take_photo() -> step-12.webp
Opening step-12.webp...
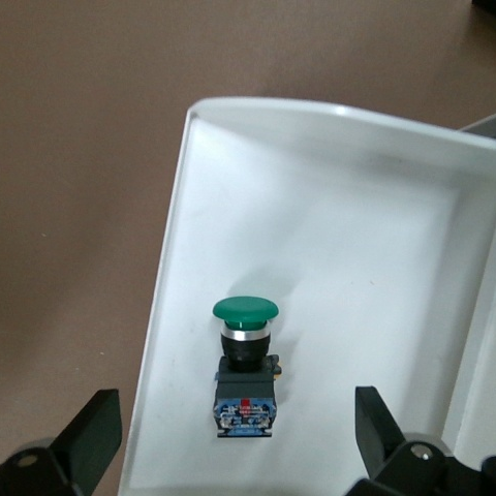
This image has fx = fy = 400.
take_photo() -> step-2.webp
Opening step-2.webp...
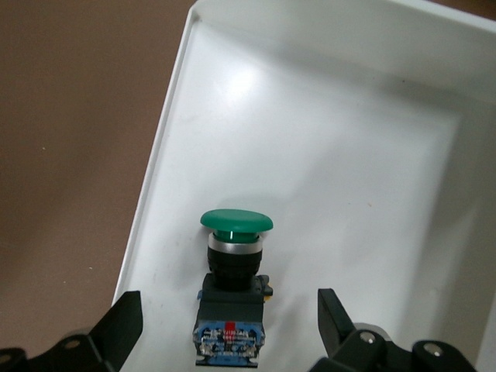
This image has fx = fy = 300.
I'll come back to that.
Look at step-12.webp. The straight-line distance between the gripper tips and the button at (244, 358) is 64 millimeters.
